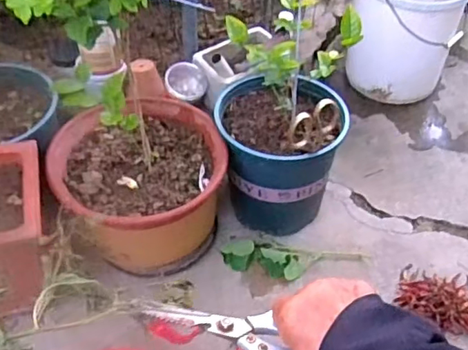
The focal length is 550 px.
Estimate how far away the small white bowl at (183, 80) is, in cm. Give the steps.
Edges: (164, 82), (207, 82)
Physical size ~ 9.0 cm
Size in pixels = 207 - 164 = 43 px
Depth = focal length * physical size / size in pixels = 550 * 9.0 / 43 = 115.1 cm
